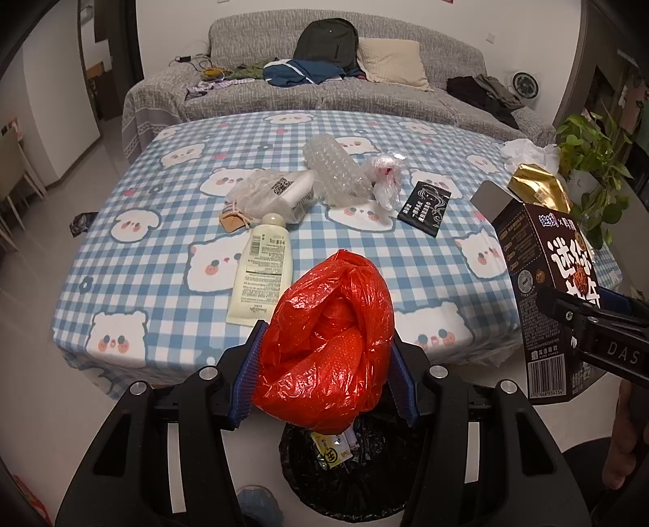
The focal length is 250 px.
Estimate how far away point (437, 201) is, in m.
0.35
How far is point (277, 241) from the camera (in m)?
0.25
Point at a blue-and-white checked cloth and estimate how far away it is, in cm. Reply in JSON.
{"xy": [142, 306], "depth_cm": 22.4}
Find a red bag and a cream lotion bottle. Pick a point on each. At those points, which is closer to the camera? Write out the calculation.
Red bag: pixel (327, 339), depth ≈ 9.8 cm
Cream lotion bottle: pixel (264, 271), depth ≈ 24.6 cm
Compare the depths: 9.8 < 24.6
Closer: red bag
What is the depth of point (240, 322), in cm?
22.6
